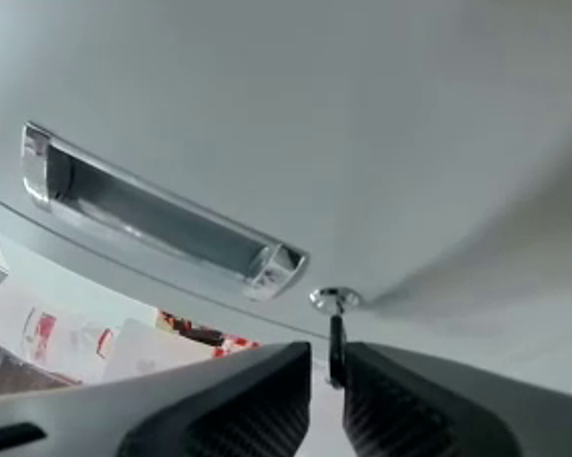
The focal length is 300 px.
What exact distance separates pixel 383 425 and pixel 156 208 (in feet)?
0.352

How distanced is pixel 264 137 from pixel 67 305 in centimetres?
124.1

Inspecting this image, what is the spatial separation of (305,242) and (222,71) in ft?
0.214

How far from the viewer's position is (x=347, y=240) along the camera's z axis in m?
0.110

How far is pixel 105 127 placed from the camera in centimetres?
9.3

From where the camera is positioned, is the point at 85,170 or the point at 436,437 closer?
the point at 436,437

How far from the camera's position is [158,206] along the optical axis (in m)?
0.114

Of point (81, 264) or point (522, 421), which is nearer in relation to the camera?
point (522, 421)

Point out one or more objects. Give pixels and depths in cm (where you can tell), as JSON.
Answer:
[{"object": "recessed metal handle", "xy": [152, 210], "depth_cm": 11.5}, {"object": "round lock", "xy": [329, 298]}, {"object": "small black key", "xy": [337, 349]}]

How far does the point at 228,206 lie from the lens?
0.108 metres

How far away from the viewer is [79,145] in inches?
3.91

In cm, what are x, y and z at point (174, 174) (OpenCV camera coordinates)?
(-3.9, -1.8, 10.2)

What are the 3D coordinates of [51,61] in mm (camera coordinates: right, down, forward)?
(-75, -50, 75)

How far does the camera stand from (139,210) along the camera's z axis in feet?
0.379

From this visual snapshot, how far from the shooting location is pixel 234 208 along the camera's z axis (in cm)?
10.8

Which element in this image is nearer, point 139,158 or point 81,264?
point 139,158

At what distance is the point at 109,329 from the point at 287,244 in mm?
1192

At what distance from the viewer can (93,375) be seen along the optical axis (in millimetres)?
975
